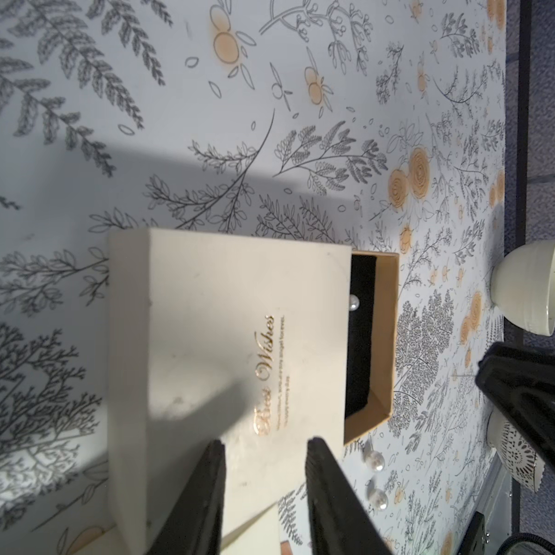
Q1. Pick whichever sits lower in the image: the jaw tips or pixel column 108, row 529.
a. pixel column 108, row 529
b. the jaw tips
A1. a

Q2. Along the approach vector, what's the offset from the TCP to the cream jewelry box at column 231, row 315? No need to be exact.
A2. 2 cm

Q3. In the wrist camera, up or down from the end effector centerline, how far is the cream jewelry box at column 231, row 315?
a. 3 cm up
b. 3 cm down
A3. a

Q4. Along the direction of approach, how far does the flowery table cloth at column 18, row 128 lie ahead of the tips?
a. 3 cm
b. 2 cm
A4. a

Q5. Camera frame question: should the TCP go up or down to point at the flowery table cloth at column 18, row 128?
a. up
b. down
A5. a

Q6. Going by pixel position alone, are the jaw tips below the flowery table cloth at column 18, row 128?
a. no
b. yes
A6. b

